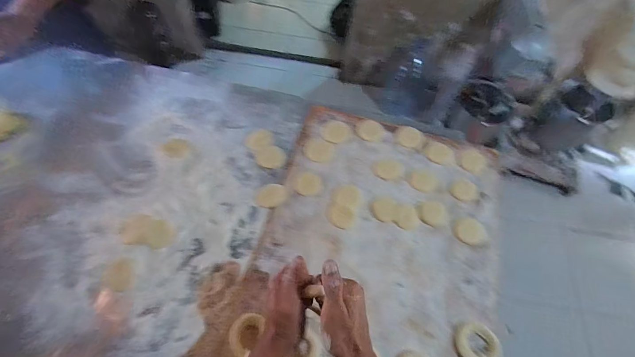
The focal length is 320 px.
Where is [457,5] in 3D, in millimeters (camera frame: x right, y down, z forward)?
(679, -838, 1534)

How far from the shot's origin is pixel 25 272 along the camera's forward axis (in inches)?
20.59

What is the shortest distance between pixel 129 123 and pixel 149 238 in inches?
11.21

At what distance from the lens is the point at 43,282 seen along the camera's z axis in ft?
1.693

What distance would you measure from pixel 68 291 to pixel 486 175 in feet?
2.598

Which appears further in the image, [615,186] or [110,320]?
[615,186]

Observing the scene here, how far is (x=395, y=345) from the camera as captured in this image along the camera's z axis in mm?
482

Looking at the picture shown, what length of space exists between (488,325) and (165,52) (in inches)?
73.78

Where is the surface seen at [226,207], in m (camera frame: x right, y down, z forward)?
(-0.171, 0.055, 0.596)

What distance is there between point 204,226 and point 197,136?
0.205 m

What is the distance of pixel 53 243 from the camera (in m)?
0.551

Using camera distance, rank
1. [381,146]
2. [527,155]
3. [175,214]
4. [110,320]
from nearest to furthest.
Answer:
[110,320]
[175,214]
[381,146]
[527,155]

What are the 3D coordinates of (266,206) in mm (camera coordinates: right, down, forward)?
(-97, 53, 601)

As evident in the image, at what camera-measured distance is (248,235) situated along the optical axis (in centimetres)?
57.2

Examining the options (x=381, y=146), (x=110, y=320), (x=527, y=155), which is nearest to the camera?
(x=110, y=320)

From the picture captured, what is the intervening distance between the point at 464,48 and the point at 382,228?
1.379 metres

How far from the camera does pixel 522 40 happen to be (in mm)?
1379

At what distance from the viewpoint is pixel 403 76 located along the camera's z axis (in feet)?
5.786

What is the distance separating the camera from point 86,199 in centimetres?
59.4

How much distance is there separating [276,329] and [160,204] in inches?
13.63

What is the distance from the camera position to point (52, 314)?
0.488m

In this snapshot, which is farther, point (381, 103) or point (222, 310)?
point (381, 103)
